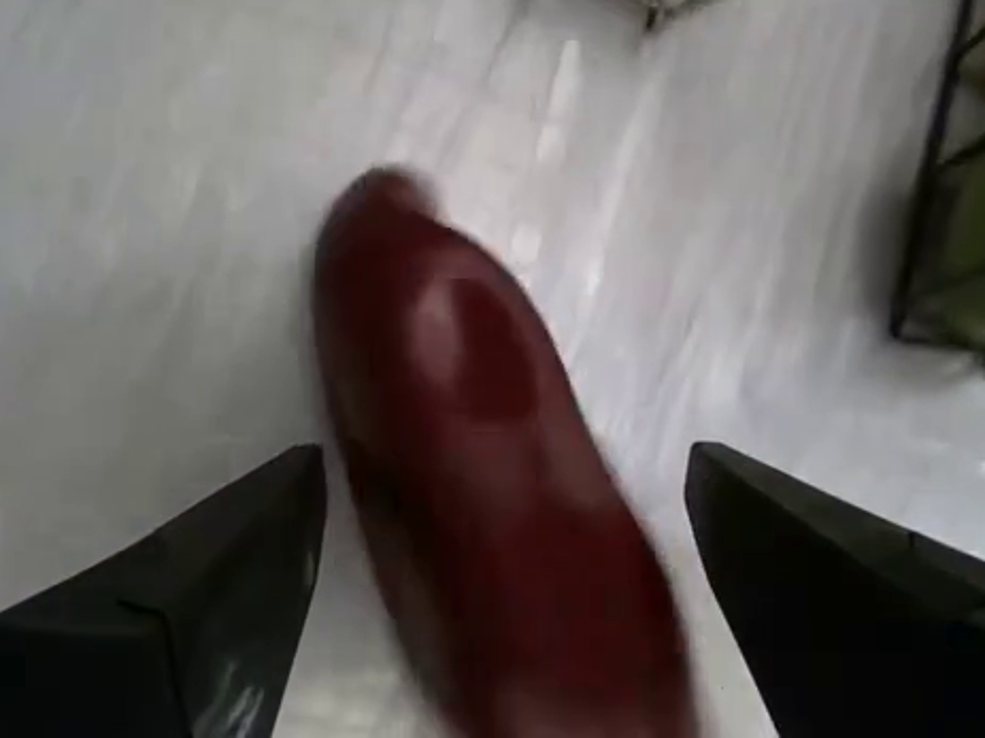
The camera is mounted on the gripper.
Q: lateral offset of the dark red long vegetable seen at (466, 428) from the end effector's fingertips. [millimetres] No need to be exact. Left by 5 mm
Estimate how far from the lens the dark red long vegetable seen at (466, 428) is. [millimetres] No need to be exact. 109 mm
In the wrist camera's image, what's the vertical gap between the dark red long vegetable seen at (466, 428) and the gripper's pointing direction (millimetres)? No need to be exact. Up by 7 mm
